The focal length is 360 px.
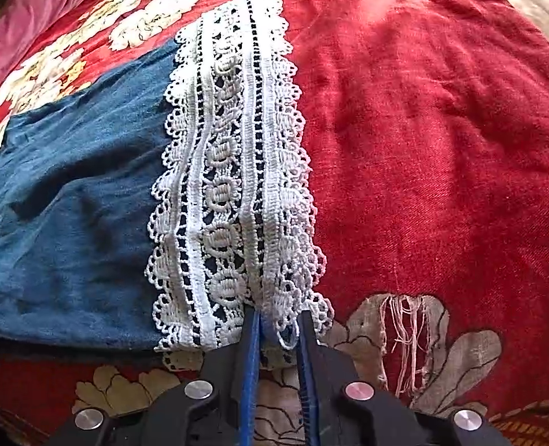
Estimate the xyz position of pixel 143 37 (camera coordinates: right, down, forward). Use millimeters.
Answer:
(-131, -187, 305)

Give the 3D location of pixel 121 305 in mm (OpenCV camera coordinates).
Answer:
(-68, 36, 145)

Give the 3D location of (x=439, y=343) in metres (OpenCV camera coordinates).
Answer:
(0.056, 0.041, 0.107)

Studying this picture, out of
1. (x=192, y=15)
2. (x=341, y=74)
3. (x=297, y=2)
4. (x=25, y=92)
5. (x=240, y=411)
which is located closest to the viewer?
(x=240, y=411)

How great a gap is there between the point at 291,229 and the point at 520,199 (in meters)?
0.09

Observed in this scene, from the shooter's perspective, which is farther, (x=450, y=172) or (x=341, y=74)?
(x=341, y=74)

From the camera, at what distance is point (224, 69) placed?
0.566ft

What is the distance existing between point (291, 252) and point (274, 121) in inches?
2.34

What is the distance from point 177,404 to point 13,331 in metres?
0.16

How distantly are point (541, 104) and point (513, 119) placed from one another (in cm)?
1.8

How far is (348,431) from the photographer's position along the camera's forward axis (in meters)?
0.07

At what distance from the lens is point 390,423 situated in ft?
0.20

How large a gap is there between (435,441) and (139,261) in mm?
133

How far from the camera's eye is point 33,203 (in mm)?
197

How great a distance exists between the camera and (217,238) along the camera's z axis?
137 mm

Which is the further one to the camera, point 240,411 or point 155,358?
point 155,358

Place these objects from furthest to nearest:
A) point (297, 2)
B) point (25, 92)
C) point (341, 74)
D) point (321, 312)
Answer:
point (25, 92) > point (297, 2) > point (341, 74) > point (321, 312)

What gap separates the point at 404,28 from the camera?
0.567 ft

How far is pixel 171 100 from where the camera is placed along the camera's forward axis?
0.17 m

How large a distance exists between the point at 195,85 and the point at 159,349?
132 mm

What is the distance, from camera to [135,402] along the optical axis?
14.4 centimetres

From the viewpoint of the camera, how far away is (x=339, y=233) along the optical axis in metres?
0.13

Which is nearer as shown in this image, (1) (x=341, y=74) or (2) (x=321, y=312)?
(2) (x=321, y=312)
